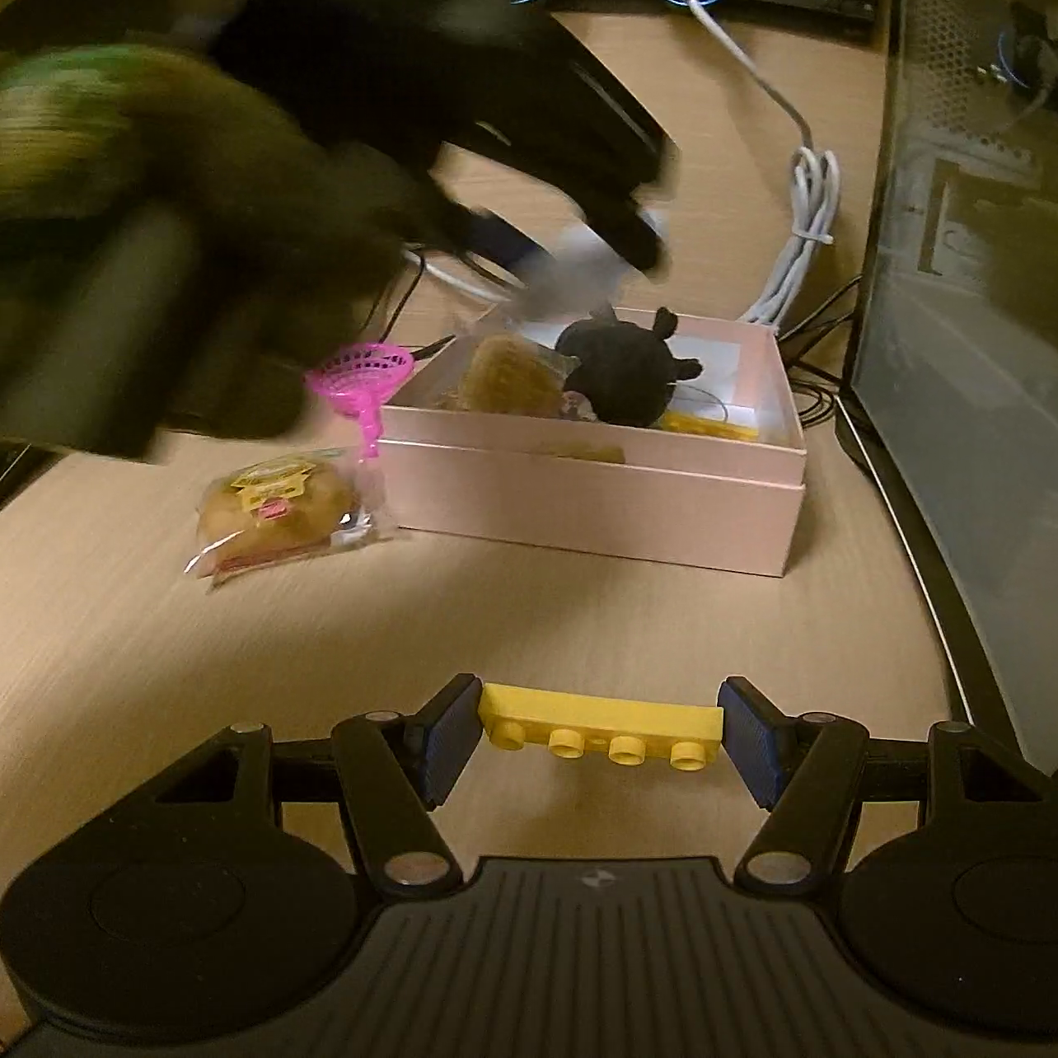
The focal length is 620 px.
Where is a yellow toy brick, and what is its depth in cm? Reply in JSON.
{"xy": [599, 722], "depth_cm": 12.6}
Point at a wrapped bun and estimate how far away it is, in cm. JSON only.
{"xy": [282, 513], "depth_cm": 27.1}
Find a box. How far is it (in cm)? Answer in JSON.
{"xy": [591, 498], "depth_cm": 28.0}
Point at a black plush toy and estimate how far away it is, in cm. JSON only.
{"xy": [623, 375], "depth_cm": 37.2}
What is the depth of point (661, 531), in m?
0.284
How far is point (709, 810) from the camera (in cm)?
19.3
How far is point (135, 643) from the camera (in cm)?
23.4
